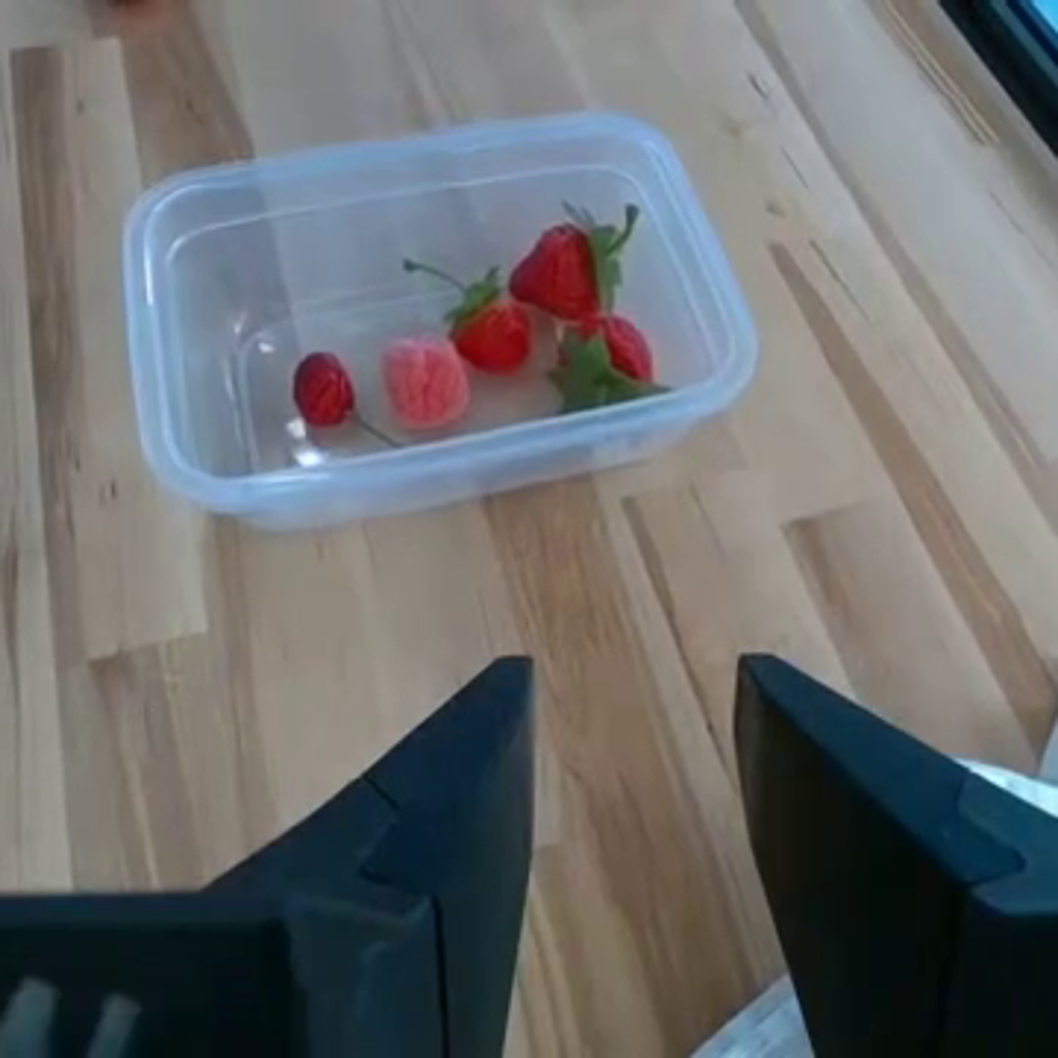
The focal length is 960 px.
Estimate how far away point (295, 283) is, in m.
0.330
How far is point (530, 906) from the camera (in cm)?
25.1
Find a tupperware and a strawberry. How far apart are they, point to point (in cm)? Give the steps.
Tupperware: pixel (268, 239), depth ≈ 31.4 cm
Strawberry: pixel (562, 280), depth ≈ 33.2 cm
Offset in the image plane ≈ 9.8 cm
Depth offset = 33.2 - 31.4 = 1.8 cm
Total distance = sqrt(offset in the image plane^2 + depth offset^2) = sqrt(9.8^2 + 1.8^2) = 10.0 cm
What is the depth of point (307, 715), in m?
0.270
